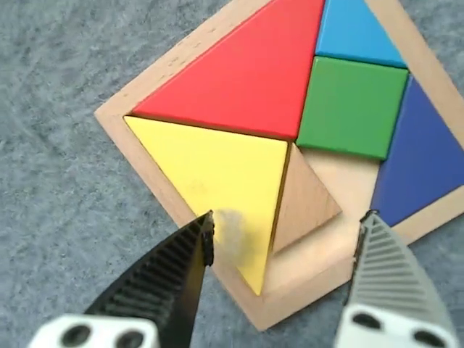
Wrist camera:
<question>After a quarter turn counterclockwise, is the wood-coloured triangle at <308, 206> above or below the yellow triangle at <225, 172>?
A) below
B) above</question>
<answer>B) above</answer>
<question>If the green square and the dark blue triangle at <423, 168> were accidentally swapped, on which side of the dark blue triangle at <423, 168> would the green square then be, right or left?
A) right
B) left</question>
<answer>A) right</answer>
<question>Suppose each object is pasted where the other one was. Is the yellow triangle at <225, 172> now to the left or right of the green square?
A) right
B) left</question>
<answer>A) right</answer>
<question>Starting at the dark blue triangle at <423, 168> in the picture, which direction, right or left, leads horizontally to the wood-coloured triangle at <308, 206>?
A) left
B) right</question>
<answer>A) left</answer>
